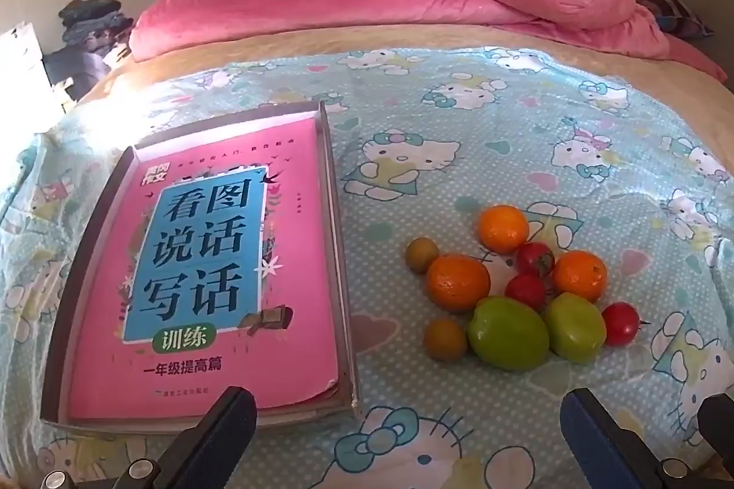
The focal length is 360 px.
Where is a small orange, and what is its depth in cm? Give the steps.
Position in the image: (456, 280)
Edge pixels: (426, 283), (489, 283)
Size in pixels = 489 − 426 = 63 px
Real size ≈ 4.1 cm
Distance from the camera = focal length × real size / size in pixels = 360 × 4.1 / 63 = 23.4 cm
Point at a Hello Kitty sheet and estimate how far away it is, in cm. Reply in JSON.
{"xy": [453, 468], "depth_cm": 18.2}
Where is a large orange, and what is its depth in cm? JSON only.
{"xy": [580, 272], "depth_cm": 23.6}
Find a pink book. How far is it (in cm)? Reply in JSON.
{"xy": [204, 282], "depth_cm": 23.0}
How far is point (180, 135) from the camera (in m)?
0.301
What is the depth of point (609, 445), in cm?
7.5
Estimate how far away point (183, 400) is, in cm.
18.3
